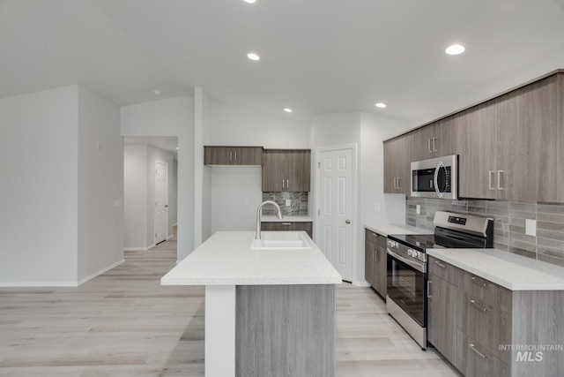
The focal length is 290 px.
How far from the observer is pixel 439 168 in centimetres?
268

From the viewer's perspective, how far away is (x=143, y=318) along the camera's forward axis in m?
3.14

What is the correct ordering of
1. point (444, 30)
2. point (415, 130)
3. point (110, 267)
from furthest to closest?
point (110, 267), point (415, 130), point (444, 30)

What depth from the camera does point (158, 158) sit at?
733 cm

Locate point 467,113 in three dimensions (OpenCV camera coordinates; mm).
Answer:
(1520, -614, 2381)

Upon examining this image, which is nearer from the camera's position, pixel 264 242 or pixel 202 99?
pixel 264 242

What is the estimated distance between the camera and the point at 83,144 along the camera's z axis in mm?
4191

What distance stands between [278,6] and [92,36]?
2.24m

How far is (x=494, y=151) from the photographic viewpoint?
2.10 m

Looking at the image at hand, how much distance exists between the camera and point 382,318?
123 inches

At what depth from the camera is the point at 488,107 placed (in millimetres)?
2156

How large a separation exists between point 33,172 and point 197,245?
2460 millimetres

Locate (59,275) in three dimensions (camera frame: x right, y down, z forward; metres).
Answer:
(-3.11, 1.22, 4.05)

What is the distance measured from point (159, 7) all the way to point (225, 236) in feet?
7.14

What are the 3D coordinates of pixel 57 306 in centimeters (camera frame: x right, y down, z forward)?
(-263, 138, 341)

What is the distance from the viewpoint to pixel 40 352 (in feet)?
8.14

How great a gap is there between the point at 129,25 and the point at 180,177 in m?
2.71

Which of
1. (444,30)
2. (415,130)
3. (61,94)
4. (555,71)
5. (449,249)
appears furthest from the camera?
(61,94)

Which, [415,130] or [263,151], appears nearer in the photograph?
[415,130]

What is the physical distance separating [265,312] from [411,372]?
131 centimetres

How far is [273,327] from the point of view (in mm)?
1833

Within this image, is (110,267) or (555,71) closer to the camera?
(555,71)

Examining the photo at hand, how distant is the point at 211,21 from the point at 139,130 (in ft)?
10.9
